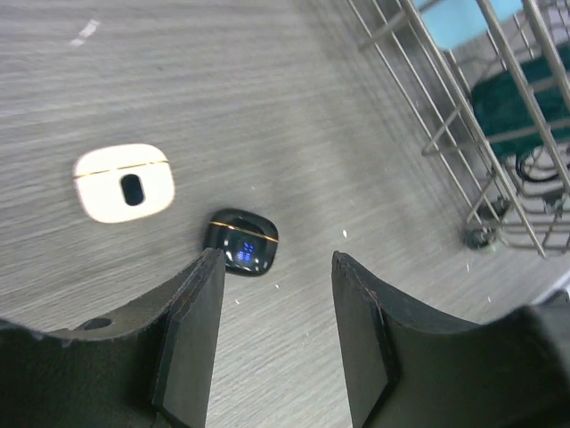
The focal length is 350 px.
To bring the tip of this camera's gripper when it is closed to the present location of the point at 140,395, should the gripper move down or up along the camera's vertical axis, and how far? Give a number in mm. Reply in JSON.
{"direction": "down", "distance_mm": 18}

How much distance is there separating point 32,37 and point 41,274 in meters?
0.138

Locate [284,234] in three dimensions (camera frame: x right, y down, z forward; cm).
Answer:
(-0.1, 1.5, 27.9)

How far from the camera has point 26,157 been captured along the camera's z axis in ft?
0.644

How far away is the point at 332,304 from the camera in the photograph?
299mm

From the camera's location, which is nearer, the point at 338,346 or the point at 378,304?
the point at 378,304

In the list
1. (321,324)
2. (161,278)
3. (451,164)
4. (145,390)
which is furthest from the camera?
(451,164)

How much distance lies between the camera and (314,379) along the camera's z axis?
0.285m

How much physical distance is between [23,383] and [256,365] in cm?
23.4

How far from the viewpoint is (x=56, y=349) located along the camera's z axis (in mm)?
45

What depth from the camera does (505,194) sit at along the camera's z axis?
0.393 meters

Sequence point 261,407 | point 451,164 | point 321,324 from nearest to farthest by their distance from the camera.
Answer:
1. point 261,407
2. point 321,324
3. point 451,164

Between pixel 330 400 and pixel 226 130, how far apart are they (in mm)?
235

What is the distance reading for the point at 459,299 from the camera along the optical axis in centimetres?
38.8

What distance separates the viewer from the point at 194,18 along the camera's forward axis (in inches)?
9.95

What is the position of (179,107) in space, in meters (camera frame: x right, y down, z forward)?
(-0.074, -0.076, 0.243)

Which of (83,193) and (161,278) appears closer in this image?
(83,193)

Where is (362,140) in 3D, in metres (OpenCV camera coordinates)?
(0.072, -0.071, 0.329)

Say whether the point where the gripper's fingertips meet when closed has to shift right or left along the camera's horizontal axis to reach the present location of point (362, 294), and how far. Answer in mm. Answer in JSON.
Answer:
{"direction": "right", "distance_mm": 26}

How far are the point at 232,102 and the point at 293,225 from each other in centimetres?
10.6

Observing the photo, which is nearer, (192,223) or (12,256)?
(12,256)

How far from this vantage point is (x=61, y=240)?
0.664ft

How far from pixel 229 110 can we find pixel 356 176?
0.130 meters

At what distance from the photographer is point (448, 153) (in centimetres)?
39.6

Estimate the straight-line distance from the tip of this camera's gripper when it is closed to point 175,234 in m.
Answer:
0.112

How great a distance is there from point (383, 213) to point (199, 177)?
0.593 feet

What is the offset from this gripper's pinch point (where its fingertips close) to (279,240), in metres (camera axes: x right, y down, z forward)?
(-0.002, 0.001, 0.127)
